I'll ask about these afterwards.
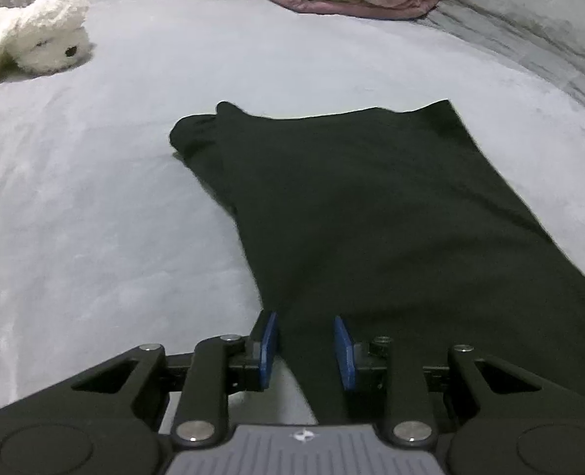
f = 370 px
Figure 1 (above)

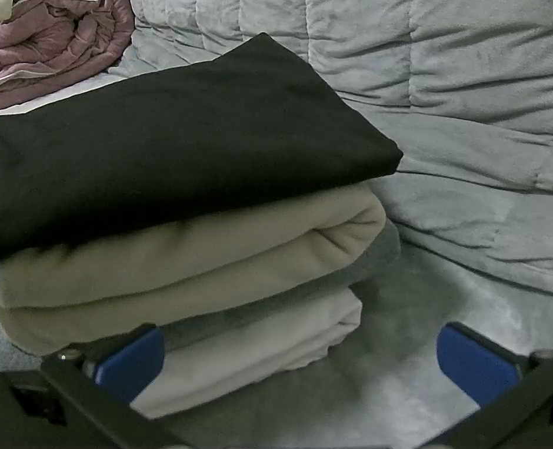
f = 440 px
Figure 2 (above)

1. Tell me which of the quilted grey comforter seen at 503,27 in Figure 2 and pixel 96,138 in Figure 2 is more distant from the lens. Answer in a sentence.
The quilted grey comforter seen at 503,27 in Figure 2 is further away.
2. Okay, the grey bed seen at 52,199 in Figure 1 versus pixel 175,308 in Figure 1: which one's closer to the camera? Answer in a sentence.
It's pixel 175,308 in Figure 1.
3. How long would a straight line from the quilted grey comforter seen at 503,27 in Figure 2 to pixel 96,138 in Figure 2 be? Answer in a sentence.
It comes to 27.3 centimeters.
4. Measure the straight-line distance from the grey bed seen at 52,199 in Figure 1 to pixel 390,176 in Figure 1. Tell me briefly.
~23.3 centimeters
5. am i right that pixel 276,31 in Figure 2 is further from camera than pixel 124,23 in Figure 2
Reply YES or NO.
NO.
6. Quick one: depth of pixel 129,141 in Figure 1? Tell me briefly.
27.5 centimeters, roughly.
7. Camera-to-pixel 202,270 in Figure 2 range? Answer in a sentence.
I'd estimate 19.6 centimeters.
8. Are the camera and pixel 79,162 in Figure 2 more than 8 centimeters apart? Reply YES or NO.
YES.
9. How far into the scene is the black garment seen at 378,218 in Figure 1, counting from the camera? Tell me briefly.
About 21.1 centimeters.
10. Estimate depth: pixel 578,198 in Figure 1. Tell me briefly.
Maybe 31.1 centimeters.
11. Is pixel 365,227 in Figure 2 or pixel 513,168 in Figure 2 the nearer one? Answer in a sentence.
Pixel 365,227 in Figure 2 is nearer.
